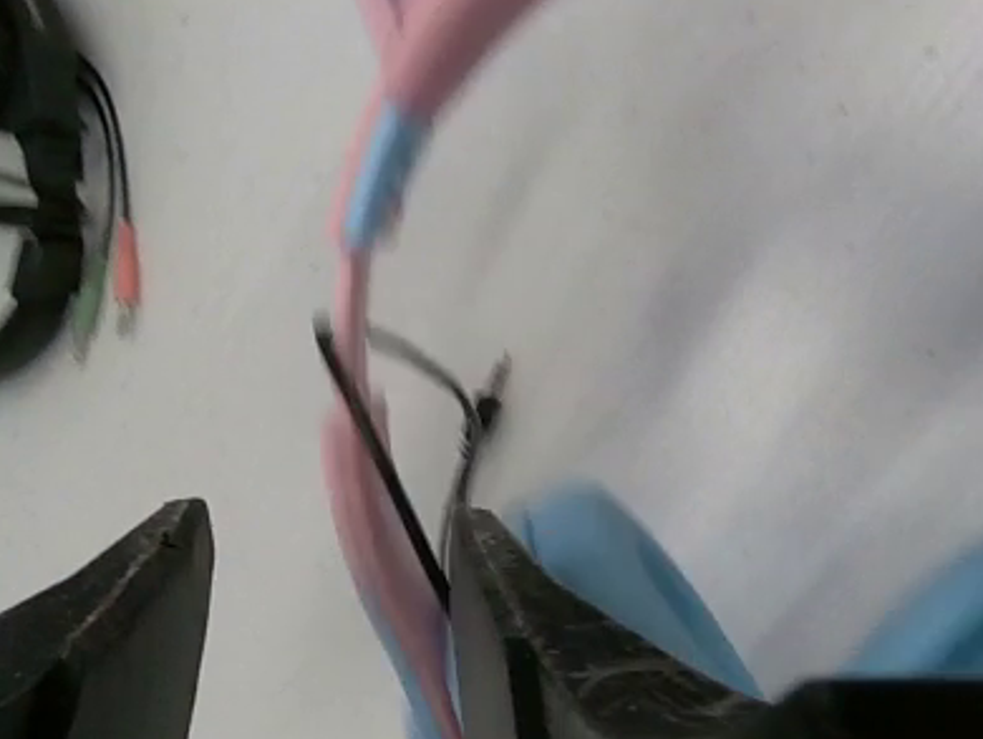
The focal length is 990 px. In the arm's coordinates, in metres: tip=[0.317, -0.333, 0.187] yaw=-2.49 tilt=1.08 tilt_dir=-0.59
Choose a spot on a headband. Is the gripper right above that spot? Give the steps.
Headband: at (419, 18)
Going straight down, the gripper lands at: (637, 524)
Gap right in the picture ≈ 0.016 m, after correcting for the viewing angle (in raw pixels, the point is left of the landing spot)
Gap up in the picture ≈ 0.076 m
Picture right, in the arm's axes = (cos(yaw), sin(yaw)) = (cos(-2.49), sin(-2.49)) = (-0.795, -0.606)
Picture up, in the arm's axes = (-sin(yaw), cos(yaw)) = (0.606, -0.795)
Move = gap right × picture right + gap up × picture up = 0.016 × (-0.795, -0.606) + 0.076 × (0.606, -0.795) = (0.033, -0.070) m
Target = tip + move = (0.317, -0.333) + (0.033, -0.070) = (0.350, -0.403) m
Length of the move = √(0.033² + (-0.070)²) = 0.077 m
Lined up (within 0.02 m)? 0.077 ≥ 0.02, so no
